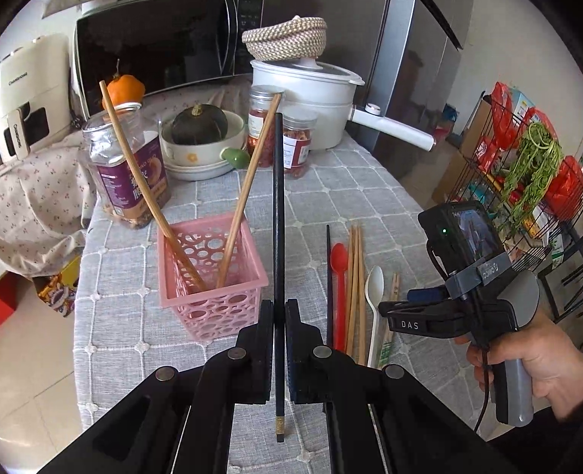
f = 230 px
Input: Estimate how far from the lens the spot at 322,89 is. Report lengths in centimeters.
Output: 36.2cm.
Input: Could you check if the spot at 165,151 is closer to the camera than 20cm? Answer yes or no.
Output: no
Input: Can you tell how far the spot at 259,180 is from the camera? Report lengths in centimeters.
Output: Roughly 39.8cm.
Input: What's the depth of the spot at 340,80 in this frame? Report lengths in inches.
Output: Maybe 13.9in.
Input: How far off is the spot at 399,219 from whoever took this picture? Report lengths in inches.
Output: Its depth is about 15.1in.
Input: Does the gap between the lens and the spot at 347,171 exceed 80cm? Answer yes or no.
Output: no
